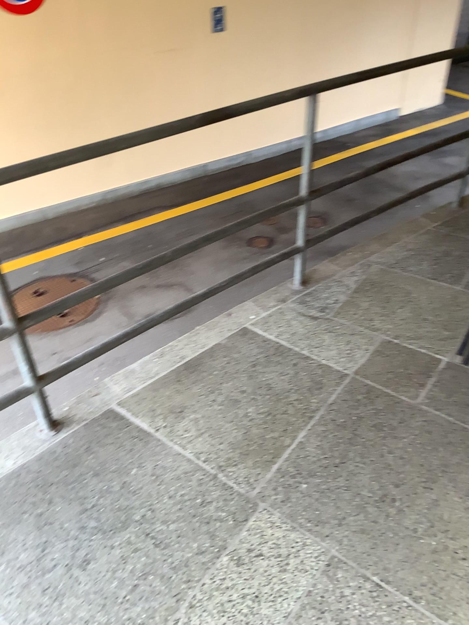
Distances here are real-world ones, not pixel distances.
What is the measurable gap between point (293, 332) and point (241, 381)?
1.22ft

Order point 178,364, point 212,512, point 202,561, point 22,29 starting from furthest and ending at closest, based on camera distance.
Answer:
point 22,29 → point 178,364 → point 212,512 → point 202,561

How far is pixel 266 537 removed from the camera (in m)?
1.51

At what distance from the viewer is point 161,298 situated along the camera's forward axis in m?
4.00

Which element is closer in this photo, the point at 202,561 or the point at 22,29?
the point at 202,561

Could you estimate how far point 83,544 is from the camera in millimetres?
1505

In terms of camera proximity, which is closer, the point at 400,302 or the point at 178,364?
the point at 178,364

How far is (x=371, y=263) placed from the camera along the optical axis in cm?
274

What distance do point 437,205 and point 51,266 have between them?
3.00 meters

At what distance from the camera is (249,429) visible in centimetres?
184

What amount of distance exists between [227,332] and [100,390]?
24.1 inches

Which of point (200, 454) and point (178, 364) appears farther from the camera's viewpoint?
point (178, 364)

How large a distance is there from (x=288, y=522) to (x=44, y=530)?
0.73 meters

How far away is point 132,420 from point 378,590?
3.20 ft

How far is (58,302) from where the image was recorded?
1.62 m

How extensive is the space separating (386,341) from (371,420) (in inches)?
18.0

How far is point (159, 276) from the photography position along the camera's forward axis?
436 cm

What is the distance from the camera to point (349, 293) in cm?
252

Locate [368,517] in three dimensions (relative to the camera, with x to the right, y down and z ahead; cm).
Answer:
(41, 64, 155)

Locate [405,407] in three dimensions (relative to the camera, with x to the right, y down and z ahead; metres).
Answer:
(0.63, 0.38, 1.90)

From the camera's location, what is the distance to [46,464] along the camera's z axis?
1.73 meters

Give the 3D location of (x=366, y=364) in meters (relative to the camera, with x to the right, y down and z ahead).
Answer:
(0.54, 0.24, 2.10)

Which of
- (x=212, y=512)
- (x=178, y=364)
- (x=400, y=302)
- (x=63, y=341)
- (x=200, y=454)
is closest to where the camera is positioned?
(x=212, y=512)
